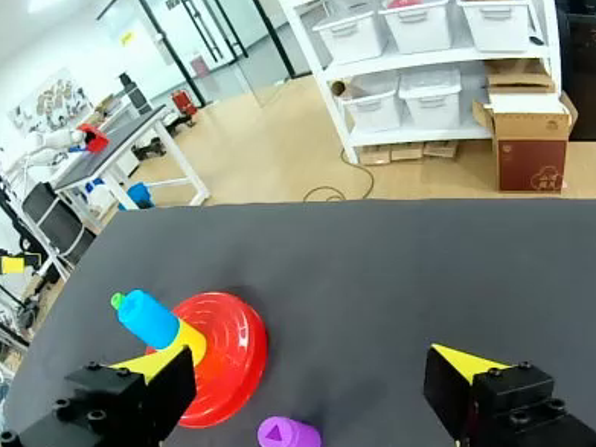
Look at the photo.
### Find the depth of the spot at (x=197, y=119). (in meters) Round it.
4.13 meters.

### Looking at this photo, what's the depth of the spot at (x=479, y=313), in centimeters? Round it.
26 centimeters.

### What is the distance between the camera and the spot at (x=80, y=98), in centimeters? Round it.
396 centimeters.

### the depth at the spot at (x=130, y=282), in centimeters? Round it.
54 centimeters.

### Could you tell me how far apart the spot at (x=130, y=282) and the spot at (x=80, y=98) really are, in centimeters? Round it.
510 centimeters.

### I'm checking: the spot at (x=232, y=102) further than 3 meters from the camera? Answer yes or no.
Yes.

